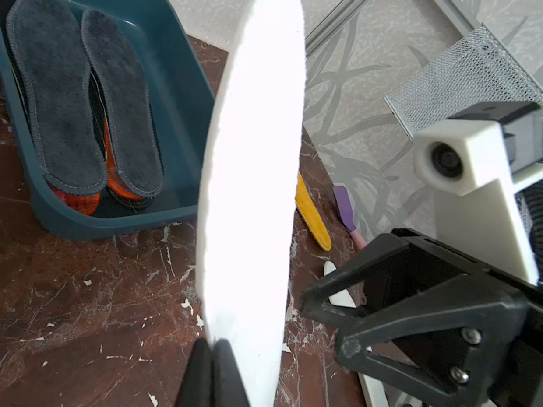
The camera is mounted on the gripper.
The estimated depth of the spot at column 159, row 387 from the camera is 0.26 m.
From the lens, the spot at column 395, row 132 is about 0.75 m away.
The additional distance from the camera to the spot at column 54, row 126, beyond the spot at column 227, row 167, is 0.15 m.
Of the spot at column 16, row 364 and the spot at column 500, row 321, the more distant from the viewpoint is the spot at column 16, row 364.
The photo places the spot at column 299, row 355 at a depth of 0.42 m.
